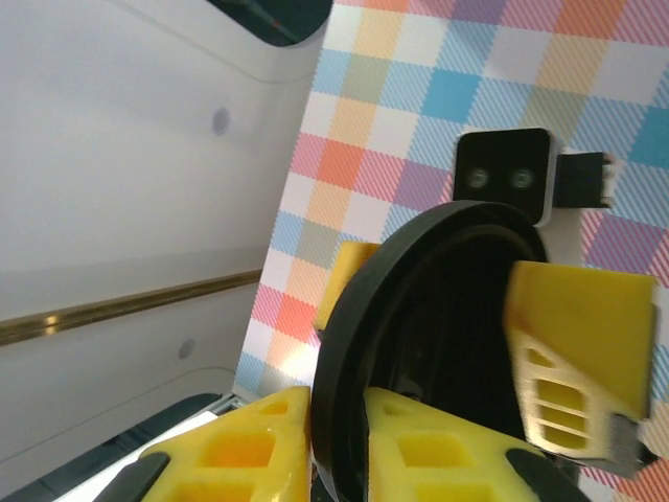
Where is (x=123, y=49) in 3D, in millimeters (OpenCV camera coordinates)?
(-780, -768, 1542)

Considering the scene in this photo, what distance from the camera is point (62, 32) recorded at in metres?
1.336

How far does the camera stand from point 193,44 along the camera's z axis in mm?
1821

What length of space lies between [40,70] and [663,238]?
1709 millimetres

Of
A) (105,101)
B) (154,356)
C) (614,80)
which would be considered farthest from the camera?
(154,356)

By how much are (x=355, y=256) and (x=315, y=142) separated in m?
0.778

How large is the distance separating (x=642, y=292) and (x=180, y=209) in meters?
2.204

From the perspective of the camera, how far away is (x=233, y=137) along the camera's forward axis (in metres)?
2.279

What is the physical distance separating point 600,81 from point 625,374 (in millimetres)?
748

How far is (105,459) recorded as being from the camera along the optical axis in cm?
261.0

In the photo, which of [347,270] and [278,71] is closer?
[347,270]

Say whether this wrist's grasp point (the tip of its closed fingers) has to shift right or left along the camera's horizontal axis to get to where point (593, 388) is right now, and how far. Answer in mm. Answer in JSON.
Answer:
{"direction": "right", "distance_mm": 57}

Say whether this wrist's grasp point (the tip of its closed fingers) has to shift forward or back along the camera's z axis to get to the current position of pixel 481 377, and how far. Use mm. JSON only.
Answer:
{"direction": "forward", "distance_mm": 34}

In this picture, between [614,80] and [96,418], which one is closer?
[614,80]

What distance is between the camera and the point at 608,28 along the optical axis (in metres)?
0.651

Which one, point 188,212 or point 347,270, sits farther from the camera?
point 188,212

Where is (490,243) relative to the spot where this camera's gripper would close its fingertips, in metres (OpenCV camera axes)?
(0.044, -0.038, 0.022)

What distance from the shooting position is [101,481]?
2.014ft

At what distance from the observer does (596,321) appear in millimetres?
92

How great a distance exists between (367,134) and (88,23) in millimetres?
1200

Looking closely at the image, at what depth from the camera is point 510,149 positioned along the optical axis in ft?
0.570

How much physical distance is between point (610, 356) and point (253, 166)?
100.66 inches

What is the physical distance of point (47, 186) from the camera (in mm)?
1478

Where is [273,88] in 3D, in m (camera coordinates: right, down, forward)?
(-0.334, -0.974, 2.433)

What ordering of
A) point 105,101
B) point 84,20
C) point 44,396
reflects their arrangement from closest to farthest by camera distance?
point 84,20 < point 105,101 < point 44,396

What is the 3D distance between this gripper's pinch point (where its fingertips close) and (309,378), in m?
0.857

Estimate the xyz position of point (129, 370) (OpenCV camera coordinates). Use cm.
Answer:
(-107.3, 63.3, 218.4)
